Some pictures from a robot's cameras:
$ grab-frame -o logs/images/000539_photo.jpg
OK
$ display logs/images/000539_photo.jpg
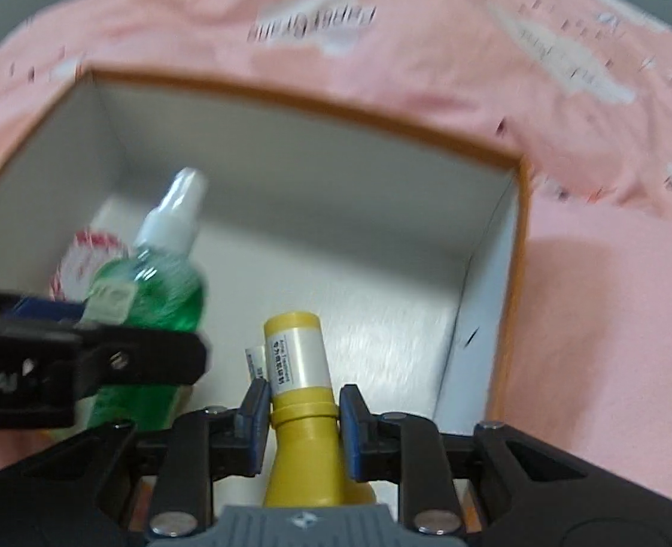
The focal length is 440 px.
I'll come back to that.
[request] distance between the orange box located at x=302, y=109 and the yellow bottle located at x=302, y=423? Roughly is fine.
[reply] 0.19 m.
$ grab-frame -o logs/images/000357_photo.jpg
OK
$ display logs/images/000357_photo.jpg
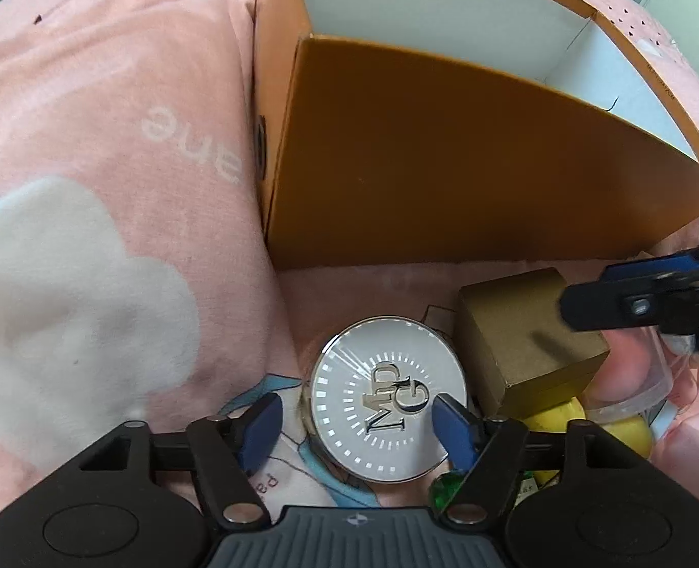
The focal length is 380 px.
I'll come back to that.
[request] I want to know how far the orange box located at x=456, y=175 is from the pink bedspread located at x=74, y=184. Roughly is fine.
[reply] 0.12 m.
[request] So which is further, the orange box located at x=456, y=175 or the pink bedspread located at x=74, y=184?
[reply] The orange box.
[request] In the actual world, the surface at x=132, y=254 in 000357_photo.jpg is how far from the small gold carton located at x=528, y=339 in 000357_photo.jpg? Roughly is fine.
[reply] 0.16 m.
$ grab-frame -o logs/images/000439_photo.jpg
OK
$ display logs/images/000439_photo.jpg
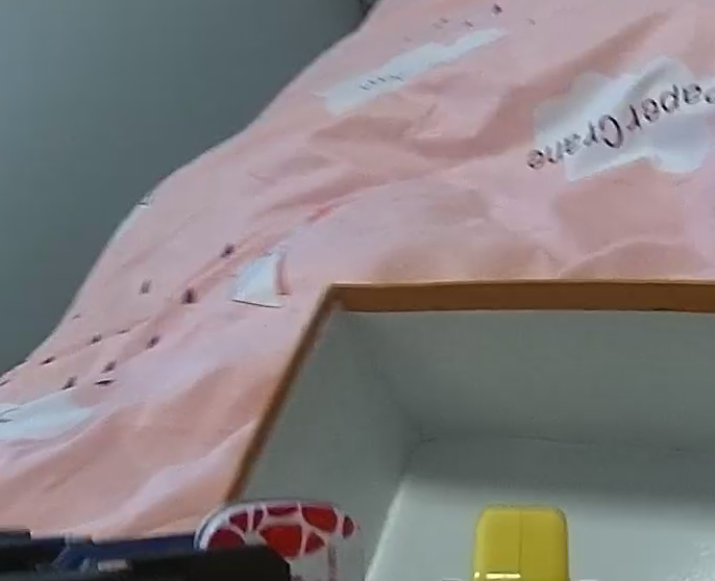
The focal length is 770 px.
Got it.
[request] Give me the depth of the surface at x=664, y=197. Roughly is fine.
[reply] 0.52 m.
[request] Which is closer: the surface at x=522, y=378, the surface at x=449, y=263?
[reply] The surface at x=522, y=378.
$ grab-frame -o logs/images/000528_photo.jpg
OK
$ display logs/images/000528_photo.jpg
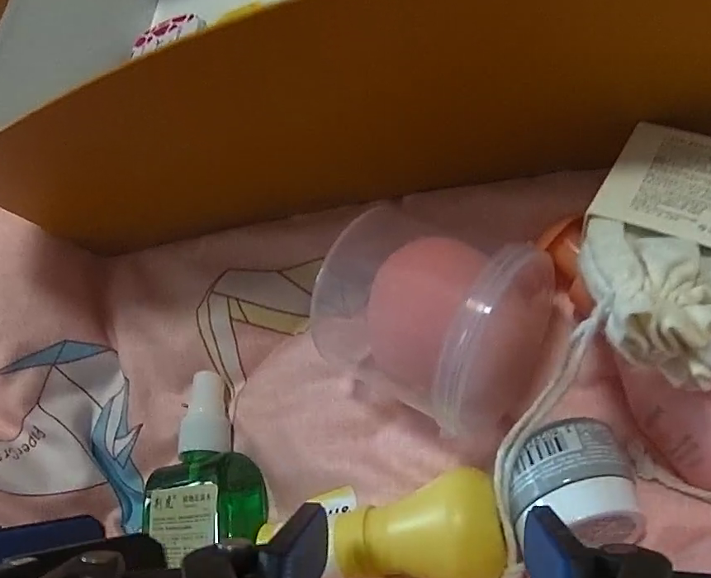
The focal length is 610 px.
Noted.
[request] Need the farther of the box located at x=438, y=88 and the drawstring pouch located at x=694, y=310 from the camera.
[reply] The box.
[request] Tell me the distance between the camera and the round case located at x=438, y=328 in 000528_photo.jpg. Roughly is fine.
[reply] 0.18 m.
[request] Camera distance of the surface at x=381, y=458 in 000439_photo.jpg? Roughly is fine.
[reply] 0.39 m.
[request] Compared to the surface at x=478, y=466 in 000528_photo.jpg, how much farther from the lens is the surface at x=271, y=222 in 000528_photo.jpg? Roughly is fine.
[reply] 0.07 m.
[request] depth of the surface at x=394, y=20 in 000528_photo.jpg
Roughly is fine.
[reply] 0.16 m.
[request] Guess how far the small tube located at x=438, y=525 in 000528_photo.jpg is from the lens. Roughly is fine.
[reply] 0.17 m.
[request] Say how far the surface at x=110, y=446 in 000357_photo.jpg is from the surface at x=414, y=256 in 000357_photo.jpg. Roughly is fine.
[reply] 0.15 m.
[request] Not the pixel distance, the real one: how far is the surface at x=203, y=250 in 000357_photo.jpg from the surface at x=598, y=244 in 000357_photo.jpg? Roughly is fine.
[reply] 0.22 m.
